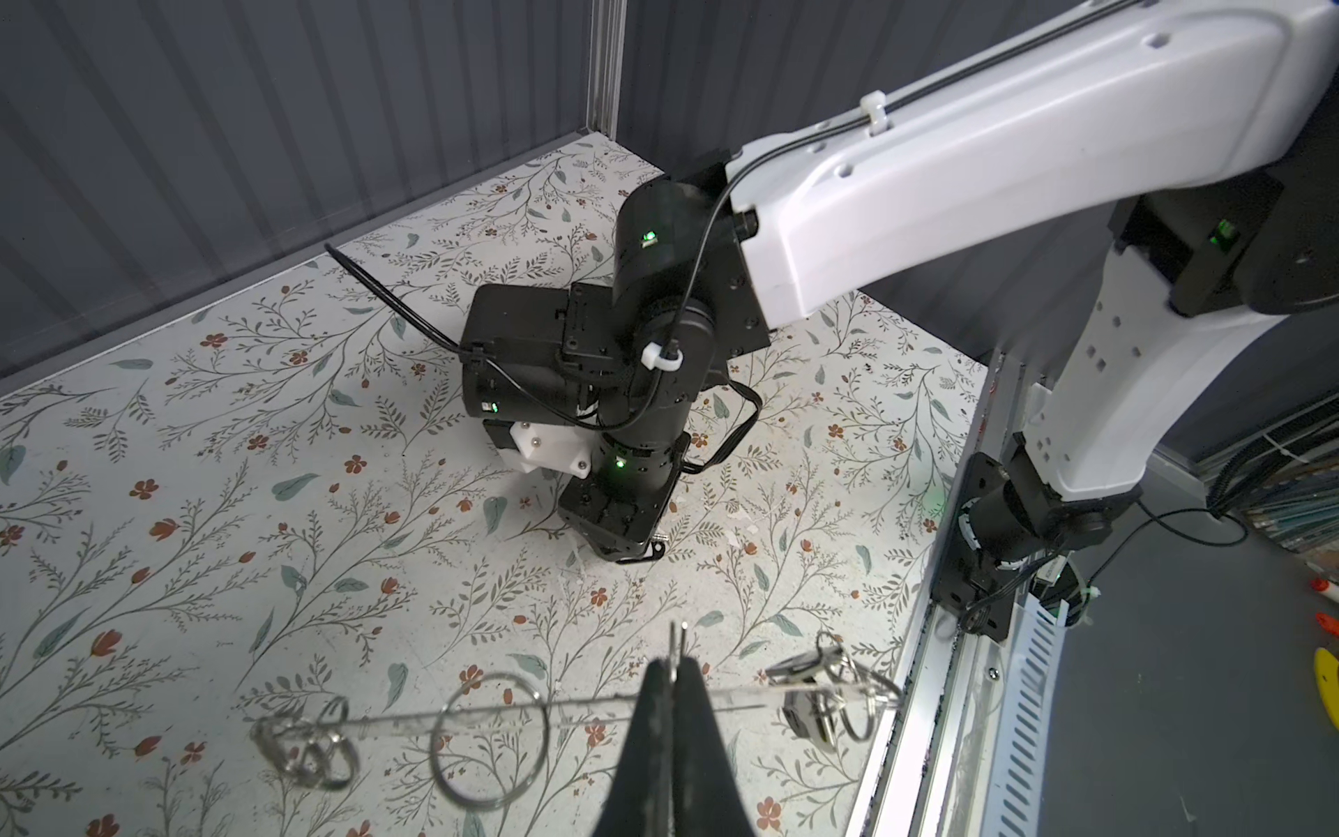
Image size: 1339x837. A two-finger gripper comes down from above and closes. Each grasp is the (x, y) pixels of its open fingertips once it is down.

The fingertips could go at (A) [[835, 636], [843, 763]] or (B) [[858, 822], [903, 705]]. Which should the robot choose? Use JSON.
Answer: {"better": "A", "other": "misses"}

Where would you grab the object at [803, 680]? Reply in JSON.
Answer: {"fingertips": [[782, 740], [838, 642]]}

